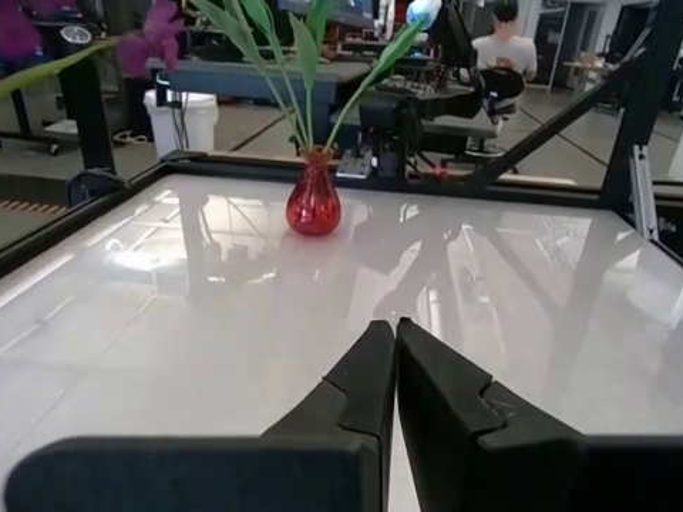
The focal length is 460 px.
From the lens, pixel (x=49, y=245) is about 0.504 m away.
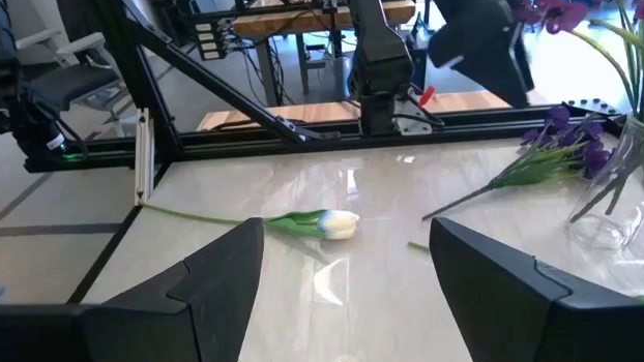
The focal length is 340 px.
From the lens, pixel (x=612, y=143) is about 0.500 m away.
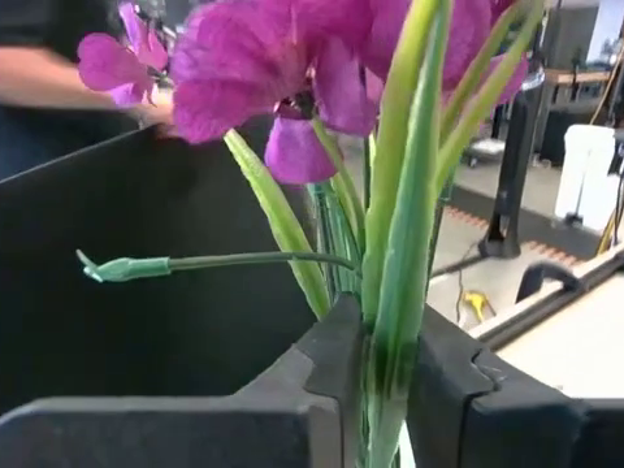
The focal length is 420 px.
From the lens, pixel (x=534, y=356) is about 0.453 m away.
